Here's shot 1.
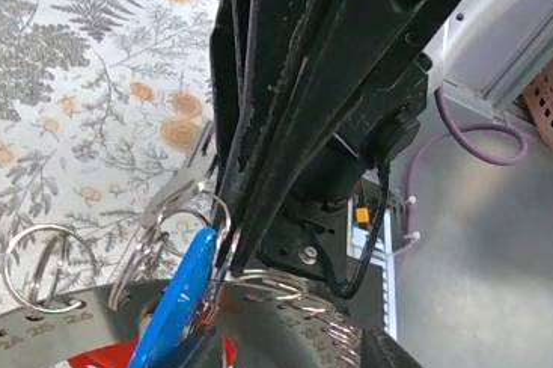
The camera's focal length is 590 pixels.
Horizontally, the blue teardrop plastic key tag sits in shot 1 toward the left.
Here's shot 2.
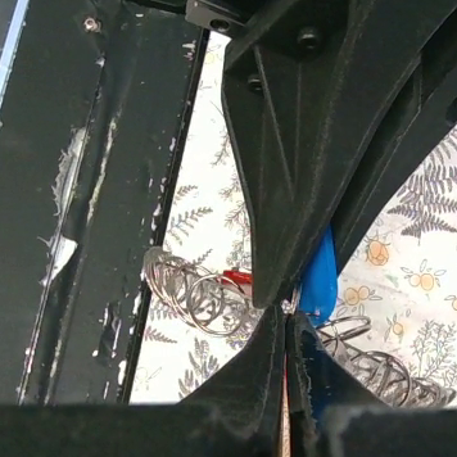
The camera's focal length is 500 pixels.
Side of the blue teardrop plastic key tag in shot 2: right.
